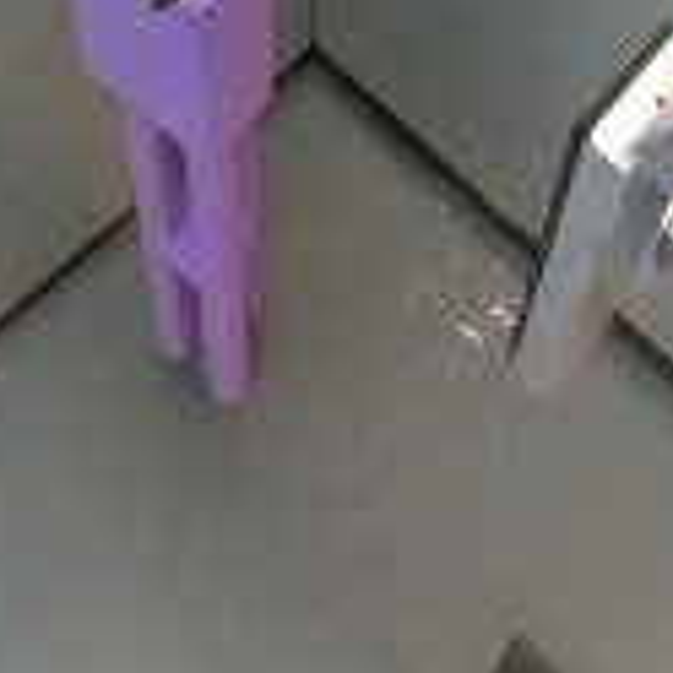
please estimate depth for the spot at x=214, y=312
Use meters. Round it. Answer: 0.29 meters
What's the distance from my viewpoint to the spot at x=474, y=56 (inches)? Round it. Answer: 15 inches
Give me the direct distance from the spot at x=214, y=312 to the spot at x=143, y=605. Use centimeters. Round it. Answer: 8 centimeters
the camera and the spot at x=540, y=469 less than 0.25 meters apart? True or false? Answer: False
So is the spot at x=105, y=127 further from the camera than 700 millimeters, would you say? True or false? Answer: False
